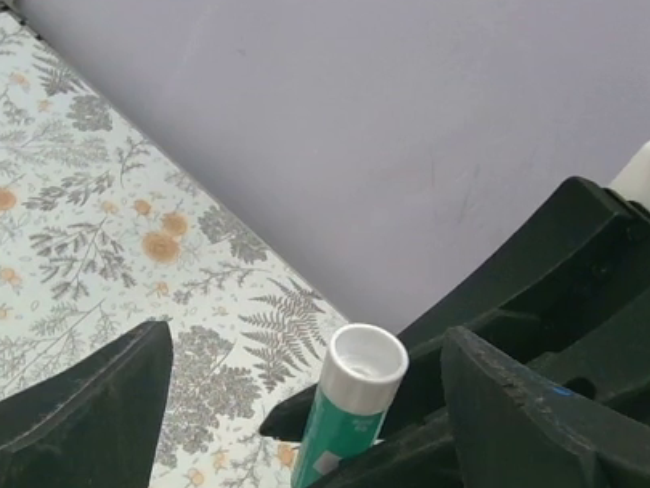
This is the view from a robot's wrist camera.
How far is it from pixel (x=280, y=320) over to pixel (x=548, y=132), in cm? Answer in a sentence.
Between pixel (x=280, y=320) and pixel (x=548, y=132), the distance is 33.0 centimetres.

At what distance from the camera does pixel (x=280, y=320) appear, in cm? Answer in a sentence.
Along the camera's viewing axis, pixel (x=280, y=320) is 68.4 centimetres out.

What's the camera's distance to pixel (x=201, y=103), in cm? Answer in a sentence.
The estimated depth of pixel (x=201, y=103) from the camera is 74.3 centimetres.

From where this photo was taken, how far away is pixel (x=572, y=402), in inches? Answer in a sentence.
From where the picture was taken, pixel (x=572, y=402) is about 3.8 inches away.

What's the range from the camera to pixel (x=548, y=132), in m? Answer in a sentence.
In this image, the depth of pixel (x=548, y=132) is roughly 0.584 metres.

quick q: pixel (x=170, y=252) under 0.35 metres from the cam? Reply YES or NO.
NO

